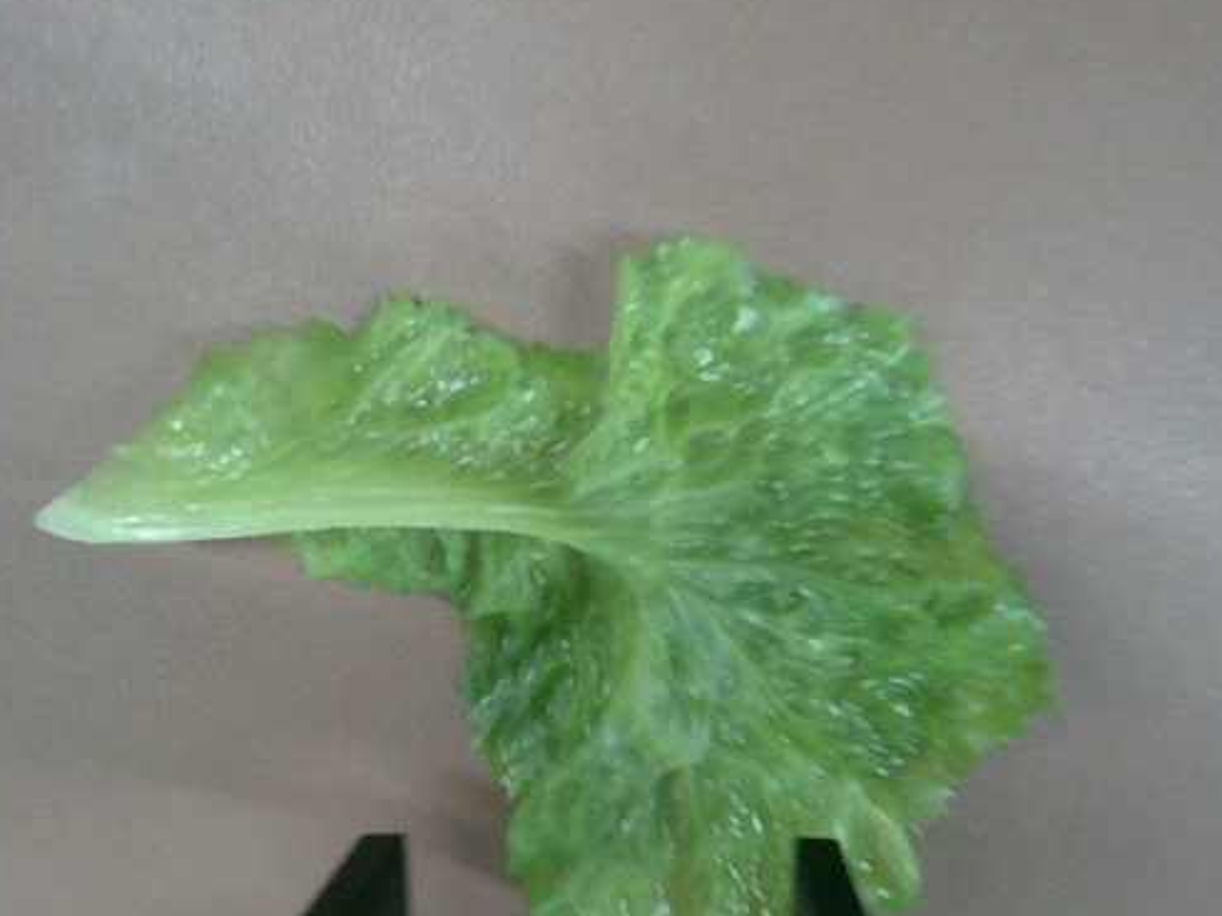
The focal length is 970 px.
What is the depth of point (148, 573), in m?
0.179
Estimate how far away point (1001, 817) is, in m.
0.205
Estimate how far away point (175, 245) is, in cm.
16.7
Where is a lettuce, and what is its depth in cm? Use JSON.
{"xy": [752, 633], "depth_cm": 17.1}
